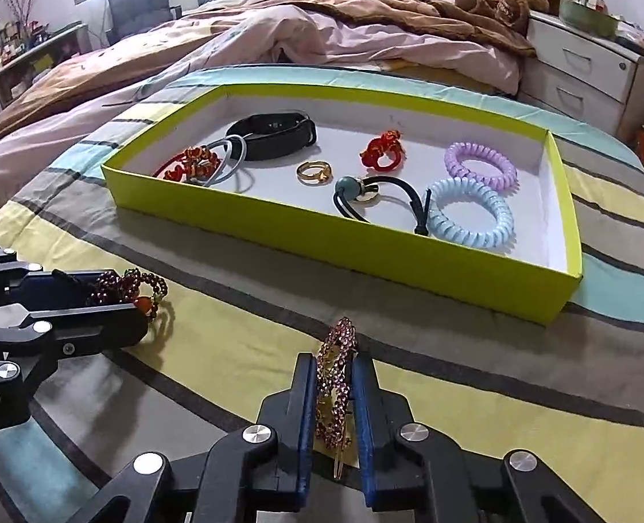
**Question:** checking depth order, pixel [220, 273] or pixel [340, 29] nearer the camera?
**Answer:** pixel [220, 273]

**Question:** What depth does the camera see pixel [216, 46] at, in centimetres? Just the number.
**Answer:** 61.0

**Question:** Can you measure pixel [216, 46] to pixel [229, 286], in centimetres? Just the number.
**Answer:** 66.1

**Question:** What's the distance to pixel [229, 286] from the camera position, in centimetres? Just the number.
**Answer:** 16.6

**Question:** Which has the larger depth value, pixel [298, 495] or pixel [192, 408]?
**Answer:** pixel [192, 408]

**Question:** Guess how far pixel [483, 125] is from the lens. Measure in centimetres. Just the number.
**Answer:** 22.5

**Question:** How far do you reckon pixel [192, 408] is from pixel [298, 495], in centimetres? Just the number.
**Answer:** 7.6

